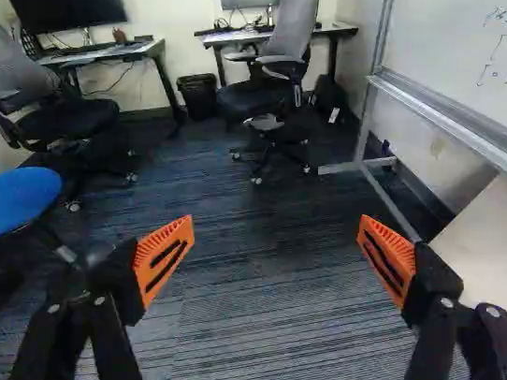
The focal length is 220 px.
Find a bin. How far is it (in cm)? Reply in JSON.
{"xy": [198, 95], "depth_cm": 219.1}
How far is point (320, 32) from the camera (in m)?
1.733
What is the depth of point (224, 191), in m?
1.485
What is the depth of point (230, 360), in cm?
79.7
